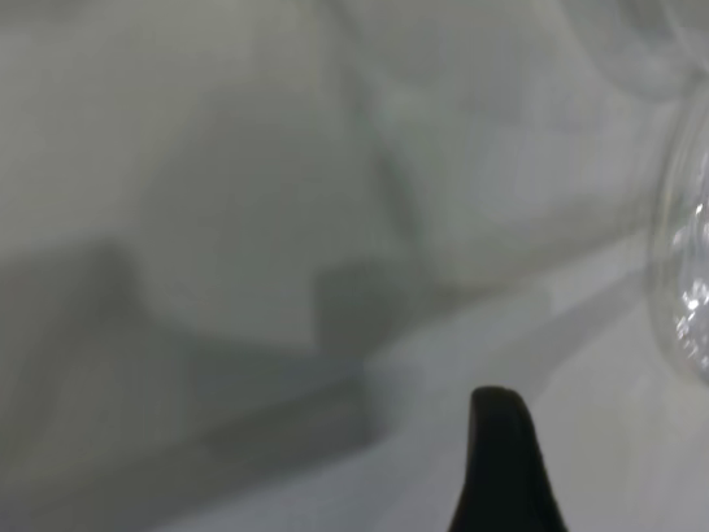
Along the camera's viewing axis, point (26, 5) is 9.7 cm out.
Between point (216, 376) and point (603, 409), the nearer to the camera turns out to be point (216, 376).
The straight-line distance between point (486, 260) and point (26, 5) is 9.8 cm.
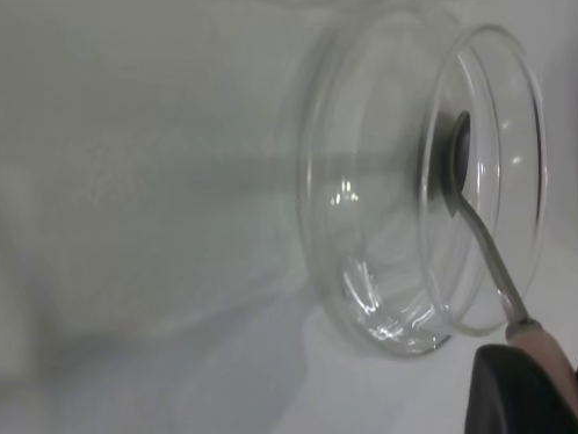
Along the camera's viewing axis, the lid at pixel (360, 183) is 19.3 cm out.
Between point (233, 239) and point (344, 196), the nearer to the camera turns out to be point (233, 239).
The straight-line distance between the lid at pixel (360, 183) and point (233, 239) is 5.1 cm.
